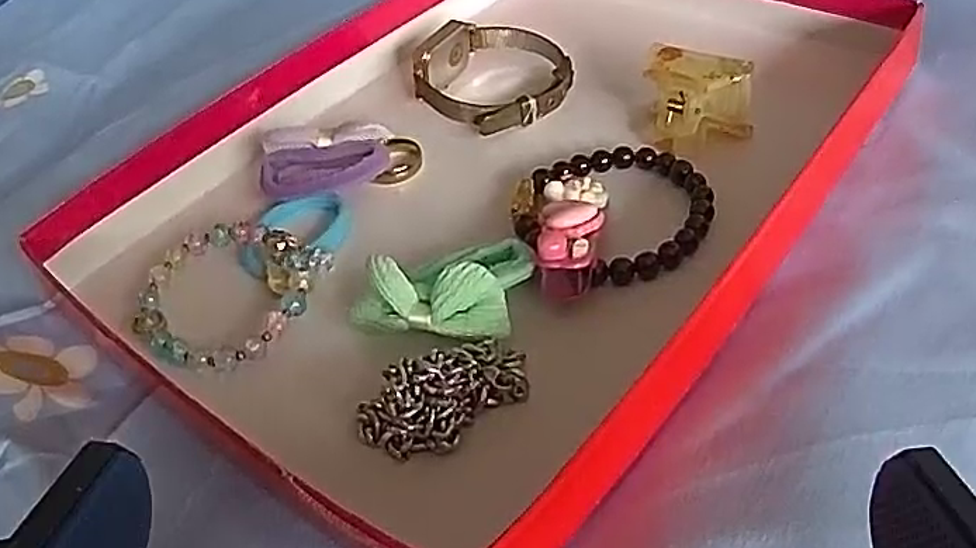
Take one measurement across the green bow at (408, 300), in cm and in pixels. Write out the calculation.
True size: about 4.5 cm
Edges: (355, 307), (507, 288)
Apparent size = sqrt((507 - 355)^2 + (307 - 288)^2) = 153 px
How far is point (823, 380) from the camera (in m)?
0.199
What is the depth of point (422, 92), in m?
0.343
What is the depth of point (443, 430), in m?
0.209
